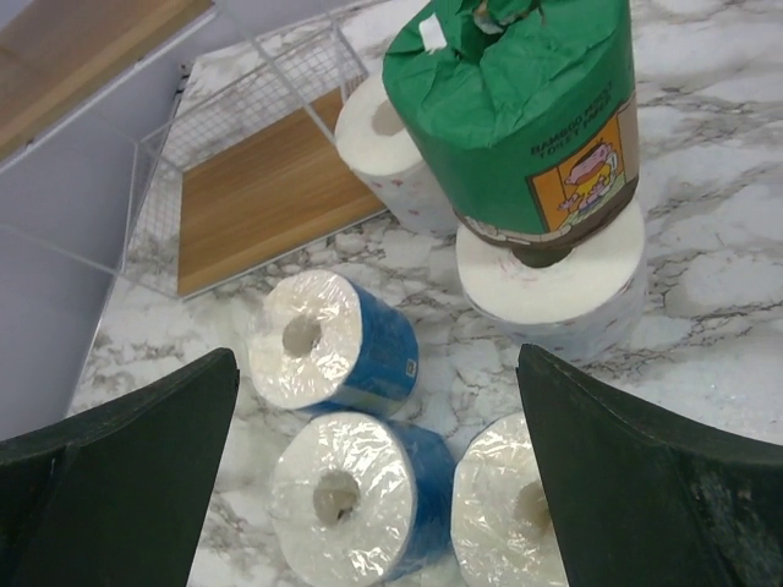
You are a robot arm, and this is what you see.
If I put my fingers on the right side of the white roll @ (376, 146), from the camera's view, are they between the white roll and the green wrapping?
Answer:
yes
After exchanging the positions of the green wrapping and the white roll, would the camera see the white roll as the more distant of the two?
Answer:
no
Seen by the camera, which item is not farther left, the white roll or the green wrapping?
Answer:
the green wrapping
